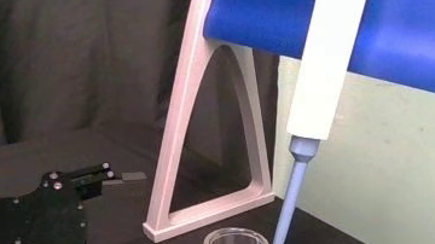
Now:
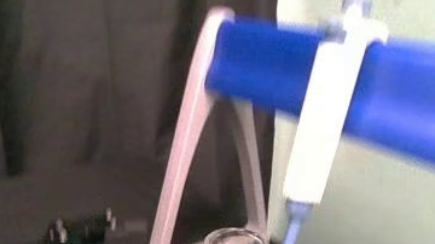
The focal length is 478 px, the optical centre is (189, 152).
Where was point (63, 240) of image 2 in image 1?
[58, 190]
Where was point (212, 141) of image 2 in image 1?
[213, 106]
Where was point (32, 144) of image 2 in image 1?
[29, 109]
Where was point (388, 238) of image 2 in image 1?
[394, 199]
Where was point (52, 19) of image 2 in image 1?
out of view
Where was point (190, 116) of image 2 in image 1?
[188, 67]
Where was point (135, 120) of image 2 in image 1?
[134, 83]
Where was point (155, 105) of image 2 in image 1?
[154, 68]
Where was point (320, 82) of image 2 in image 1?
[325, 13]
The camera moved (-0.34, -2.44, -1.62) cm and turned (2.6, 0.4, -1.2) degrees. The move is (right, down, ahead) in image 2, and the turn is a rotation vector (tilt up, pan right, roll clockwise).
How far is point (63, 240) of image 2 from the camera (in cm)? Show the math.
Match in image 1: (58, 190)
Lens distortion: small
Corrected for the turn = (58, 190) rotated by (-2.6, -0.4, 1.2) degrees = (53, 209)
Disparity in y = 209 - 240 = -31 px
Pixels from centre = 209 - 152 = 57 px
Depth = (focal length × move down - pixels from centre × move ahead) / disparity = (478 × (-2.44) - 57 × (-1.62)) / (-31) = (-1166.32 - (-92.34)) / (-31) = -1073.98 / (-31) = 34.6 cm
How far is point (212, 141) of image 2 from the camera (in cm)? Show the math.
Match in image 1: (213, 106)
Lens distortion: small
Corrected for the turn = (213, 106) rotated by (-2.6, -0.4, 1.2) degrees = (210, 128)
Disparity in y = 128 - 141 = -13 px
Pixels from centre = 128 - 152 = -24 px
Depth = (focal length × move down - pixels from centre × move ahead) / disparity = (478 × (-2.44) - (-24) × (-1.62)) / (-13) = (-1166.32 - 38.88) / (-13) = -1205.2 / (-13) = 92.7 cm
